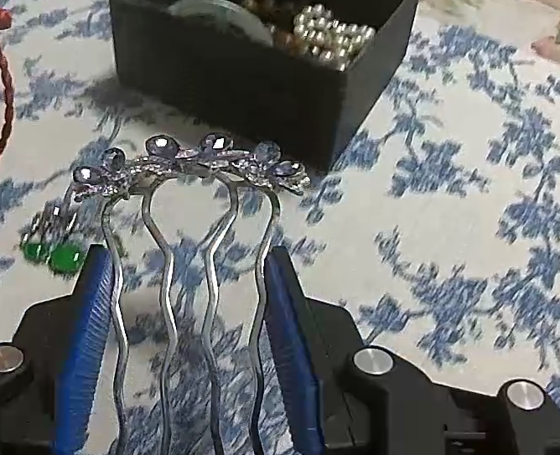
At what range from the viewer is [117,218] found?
0.208 metres

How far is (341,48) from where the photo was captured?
267 mm

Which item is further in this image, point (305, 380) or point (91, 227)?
point (91, 227)

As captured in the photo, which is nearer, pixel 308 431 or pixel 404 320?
pixel 308 431

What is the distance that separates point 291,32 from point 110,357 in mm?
235

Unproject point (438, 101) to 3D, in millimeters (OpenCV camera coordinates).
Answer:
(94, -69, 283)

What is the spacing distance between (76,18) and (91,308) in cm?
28.8

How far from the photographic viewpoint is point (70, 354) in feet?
0.267

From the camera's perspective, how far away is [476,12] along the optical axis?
3.299 feet

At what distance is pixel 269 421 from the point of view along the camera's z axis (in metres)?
0.162

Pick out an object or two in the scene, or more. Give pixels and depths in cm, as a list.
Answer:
- silver hair comb (194,163): 13.9 cm

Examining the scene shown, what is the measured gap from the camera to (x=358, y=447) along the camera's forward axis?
0.073m

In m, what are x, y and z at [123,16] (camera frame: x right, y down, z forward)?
(-0.075, -0.102, 0.227)

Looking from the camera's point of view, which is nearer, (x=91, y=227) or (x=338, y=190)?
(x=91, y=227)

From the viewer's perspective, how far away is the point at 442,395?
82 millimetres

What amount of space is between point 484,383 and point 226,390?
0.093m

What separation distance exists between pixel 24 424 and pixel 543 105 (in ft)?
1.055

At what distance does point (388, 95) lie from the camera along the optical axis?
282 millimetres
